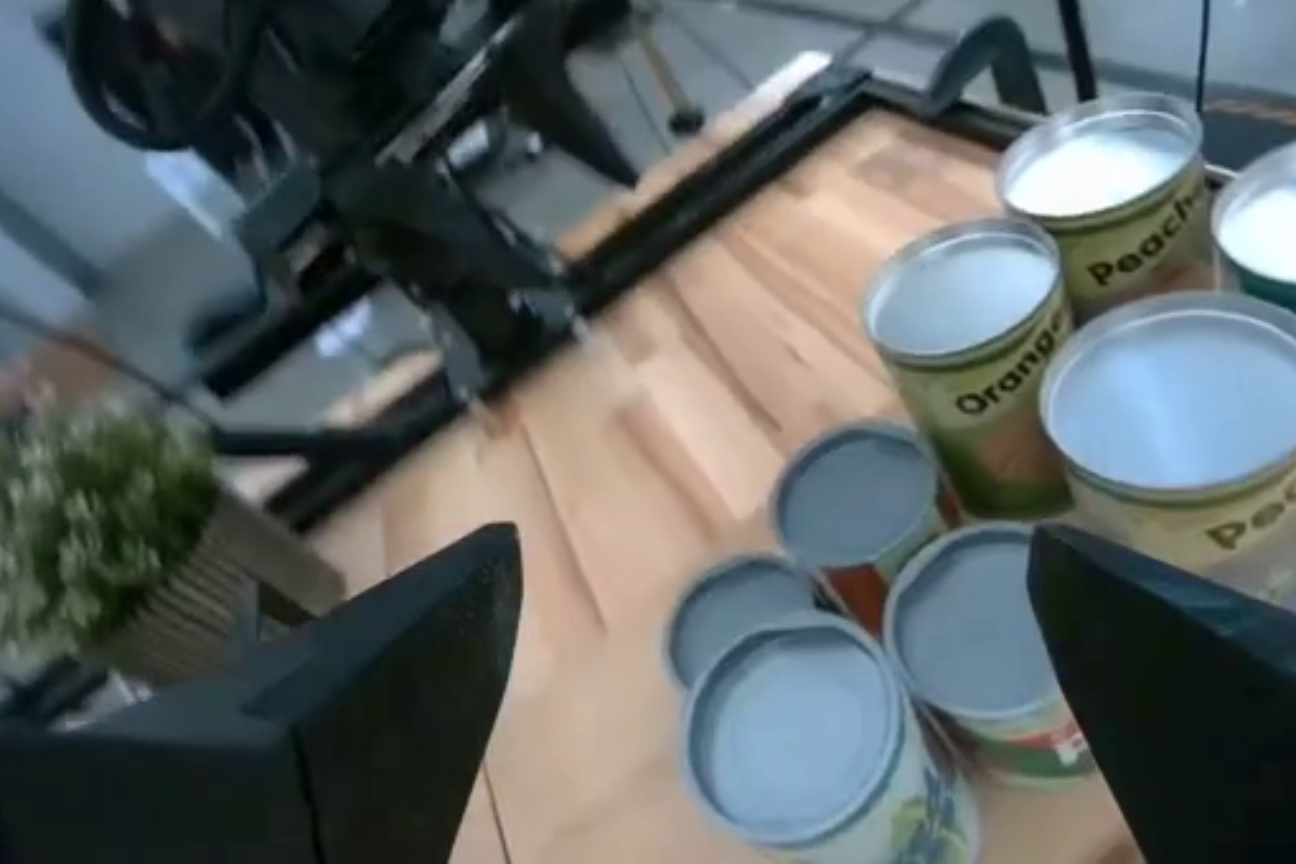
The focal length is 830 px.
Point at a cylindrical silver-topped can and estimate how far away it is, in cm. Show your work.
Location: (822, 778)
Edge pixels: (684, 738), (921, 738)
Size in the image = 921 − 684 = 237 px
True size ≈ 6.7 cm
Distance from the camera = focal length × true size / size in the image = 830 × 6.7 / 237 = 23.5 cm
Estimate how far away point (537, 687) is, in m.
0.389
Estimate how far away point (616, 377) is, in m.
0.620
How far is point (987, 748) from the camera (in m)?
0.246
